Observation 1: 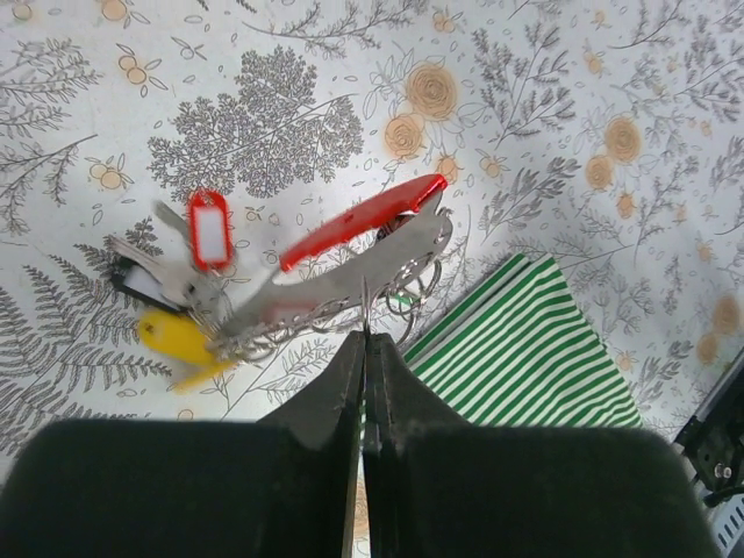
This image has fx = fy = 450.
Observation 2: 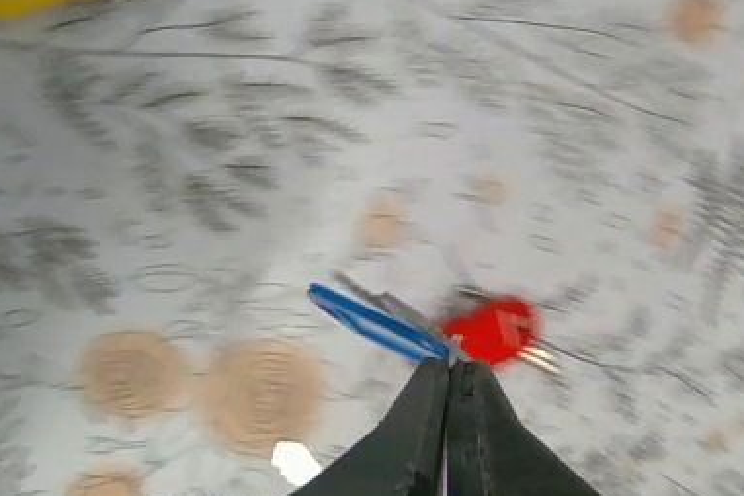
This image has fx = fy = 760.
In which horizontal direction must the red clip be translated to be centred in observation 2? Left.
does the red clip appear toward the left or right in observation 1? Left.
